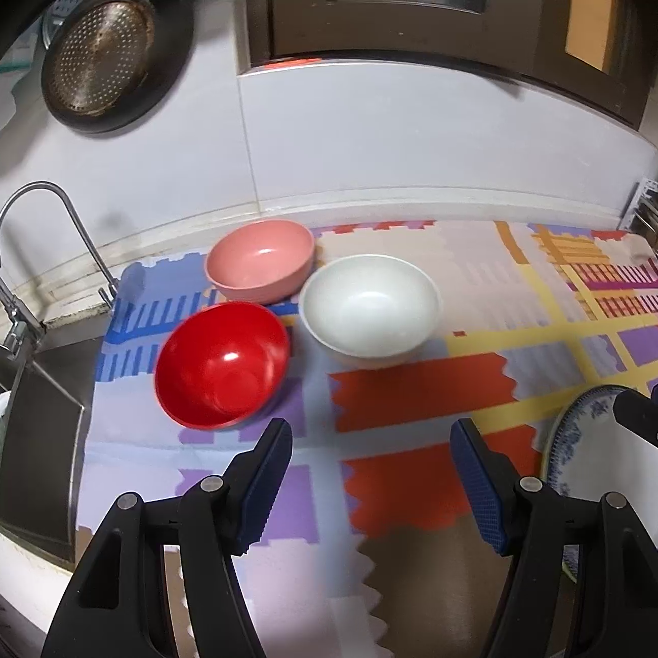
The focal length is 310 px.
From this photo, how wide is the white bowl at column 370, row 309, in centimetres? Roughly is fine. 12cm.
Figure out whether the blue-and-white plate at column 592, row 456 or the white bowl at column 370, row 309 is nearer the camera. The blue-and-white plate.
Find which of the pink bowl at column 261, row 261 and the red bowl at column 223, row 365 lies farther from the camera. The pink bowl.
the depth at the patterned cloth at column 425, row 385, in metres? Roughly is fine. 0.29m.
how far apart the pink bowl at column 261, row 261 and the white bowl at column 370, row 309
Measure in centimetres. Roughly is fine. 15cm.
